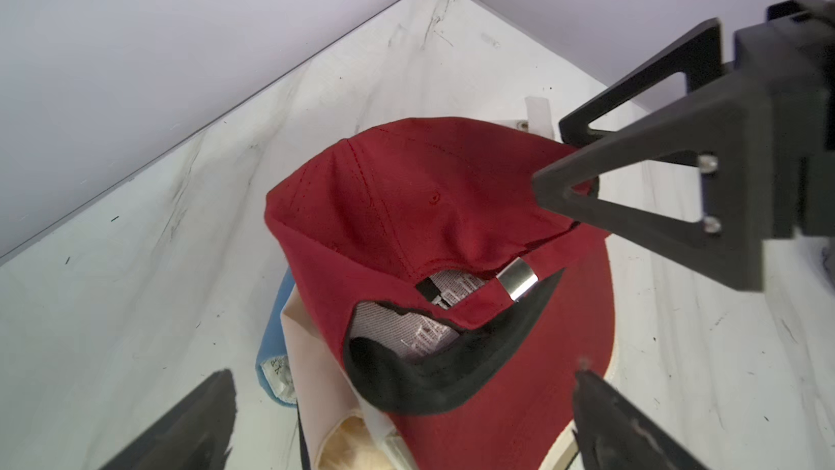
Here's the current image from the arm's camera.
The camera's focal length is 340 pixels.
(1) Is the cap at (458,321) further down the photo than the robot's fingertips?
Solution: No
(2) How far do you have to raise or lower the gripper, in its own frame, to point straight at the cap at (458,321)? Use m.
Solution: Down 0.055 metres
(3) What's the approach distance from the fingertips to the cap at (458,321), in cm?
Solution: 7.8 centimetres
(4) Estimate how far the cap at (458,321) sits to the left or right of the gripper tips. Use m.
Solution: Right 0.028 metres
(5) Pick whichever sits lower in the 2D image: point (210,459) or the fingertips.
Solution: Point (210,459)
